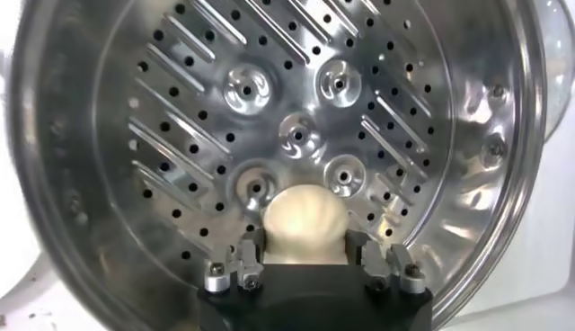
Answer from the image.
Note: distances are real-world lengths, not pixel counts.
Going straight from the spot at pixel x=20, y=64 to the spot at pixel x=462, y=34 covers 26 centimeters.
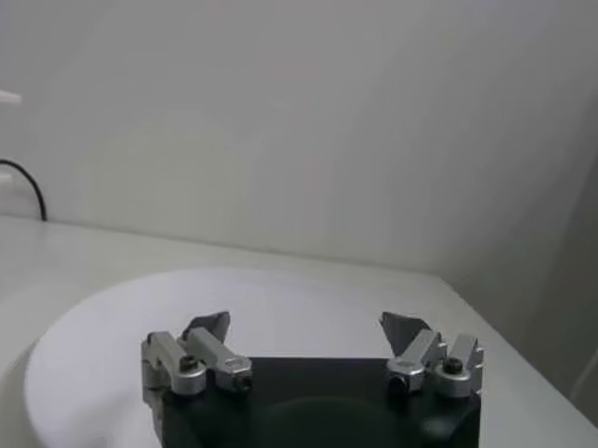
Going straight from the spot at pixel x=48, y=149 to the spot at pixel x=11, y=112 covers 7 centimeters.
